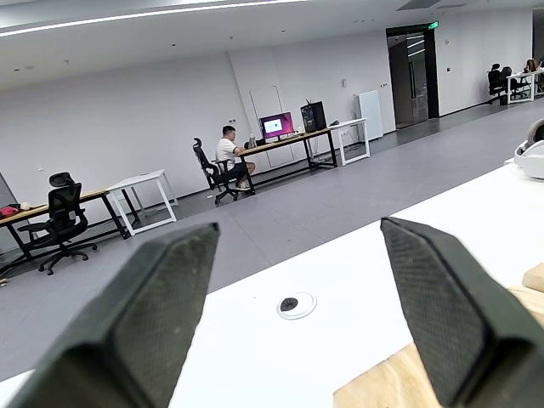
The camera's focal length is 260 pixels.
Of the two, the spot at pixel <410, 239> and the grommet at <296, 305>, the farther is the grommet at <296, 305>.
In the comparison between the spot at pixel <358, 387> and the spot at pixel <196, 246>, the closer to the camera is the spot at pixel <196, 246>.
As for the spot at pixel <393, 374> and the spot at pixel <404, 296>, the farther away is the spot at pixel <393, 374>.
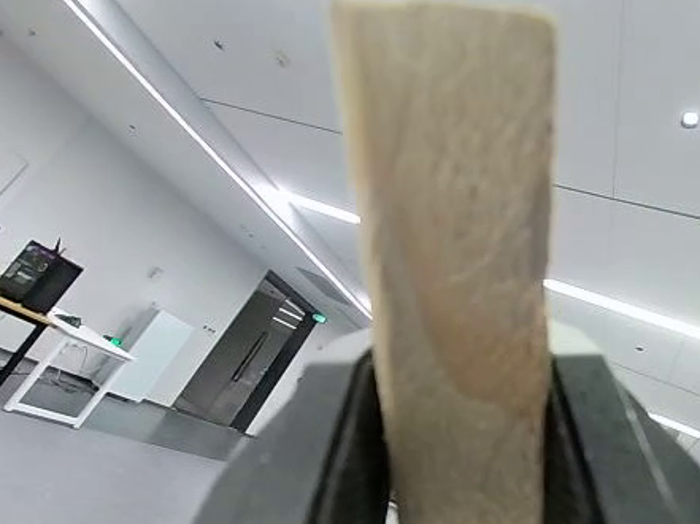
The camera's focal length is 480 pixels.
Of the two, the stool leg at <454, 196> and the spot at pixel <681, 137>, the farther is the spot at pixel <681, 137>.
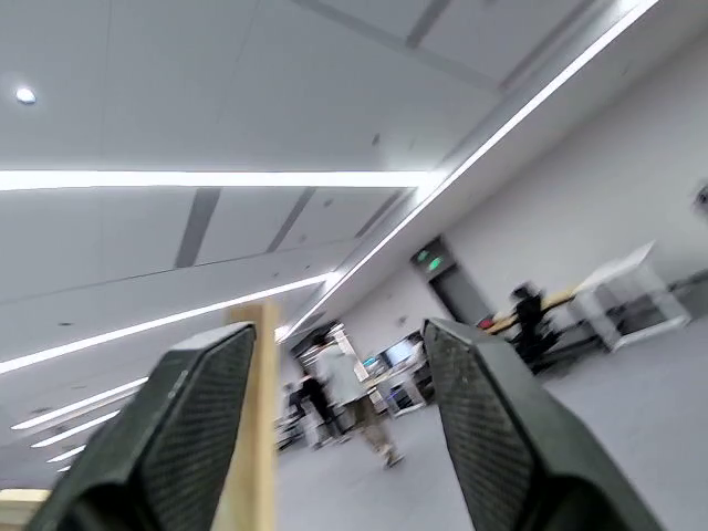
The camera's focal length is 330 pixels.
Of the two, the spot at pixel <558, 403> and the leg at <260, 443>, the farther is the leg at <260, 443>.
